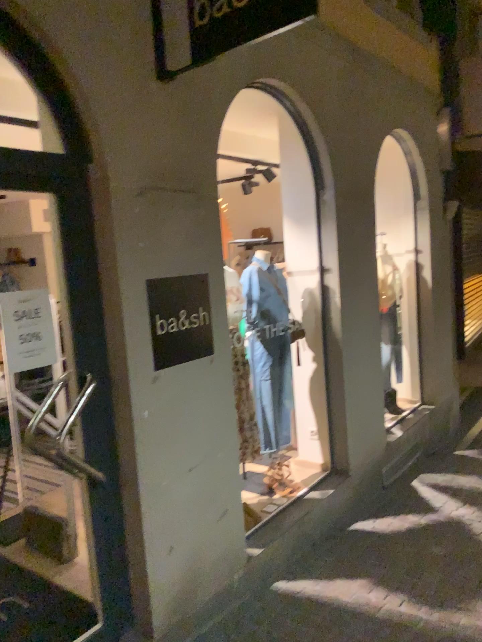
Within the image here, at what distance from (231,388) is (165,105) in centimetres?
146

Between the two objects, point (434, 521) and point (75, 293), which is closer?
point (75, 293)

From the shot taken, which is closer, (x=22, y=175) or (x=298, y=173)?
(x=22, y=175)

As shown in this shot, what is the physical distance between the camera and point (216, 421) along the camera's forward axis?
2660mm

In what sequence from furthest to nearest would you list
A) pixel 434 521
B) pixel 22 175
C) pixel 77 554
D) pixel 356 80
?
pixel 356 80 > pixel 434 521 > pixel 77 554 > pixel 22 175

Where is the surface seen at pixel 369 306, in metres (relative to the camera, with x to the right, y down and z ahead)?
(0.97, -0.06, 4.03)

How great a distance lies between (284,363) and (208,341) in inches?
41.9

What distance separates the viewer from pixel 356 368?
394 cm

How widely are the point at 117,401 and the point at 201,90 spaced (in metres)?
1.51

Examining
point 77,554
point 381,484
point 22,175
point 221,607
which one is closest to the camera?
point 22,175

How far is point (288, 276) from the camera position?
3885 mm

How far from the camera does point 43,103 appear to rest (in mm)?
2143

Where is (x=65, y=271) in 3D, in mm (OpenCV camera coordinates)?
(-705, -174, 2154)

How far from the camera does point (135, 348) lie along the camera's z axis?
2221 millimetres

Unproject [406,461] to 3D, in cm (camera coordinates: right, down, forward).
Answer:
(148, 131, 475)

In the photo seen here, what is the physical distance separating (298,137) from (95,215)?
1936 mm

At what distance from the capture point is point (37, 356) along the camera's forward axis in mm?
2049

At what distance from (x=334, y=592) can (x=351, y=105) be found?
3.17 metres

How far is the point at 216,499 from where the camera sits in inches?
105

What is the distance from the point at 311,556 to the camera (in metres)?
3.18

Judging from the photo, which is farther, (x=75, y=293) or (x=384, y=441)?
(x=384, y=441)

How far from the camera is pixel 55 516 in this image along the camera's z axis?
3613 mm

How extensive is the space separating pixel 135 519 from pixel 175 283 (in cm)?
103
